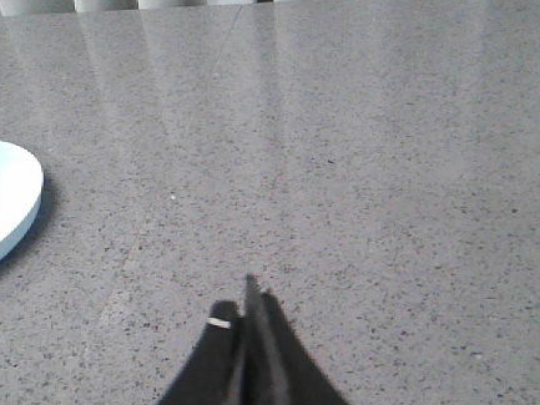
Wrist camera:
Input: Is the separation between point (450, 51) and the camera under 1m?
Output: yes
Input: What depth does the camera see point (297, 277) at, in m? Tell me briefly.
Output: Looking through the camera, point (297, 277) is about 0.356m away.
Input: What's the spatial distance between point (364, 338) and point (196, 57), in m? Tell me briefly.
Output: The actual distance between point (364, 338) and point (196, 57) is close to 0.403m.
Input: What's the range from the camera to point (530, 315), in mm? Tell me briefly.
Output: Along the camera's viewing axis, point (530, 315) is 321mm out.
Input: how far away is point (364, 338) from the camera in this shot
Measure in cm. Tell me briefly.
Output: The z-distance from the camera to point (364, 338) is 31.7cm.
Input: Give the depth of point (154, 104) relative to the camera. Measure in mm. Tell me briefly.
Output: Along the camera's viewing axis, point (154, 104) is 552mm out.
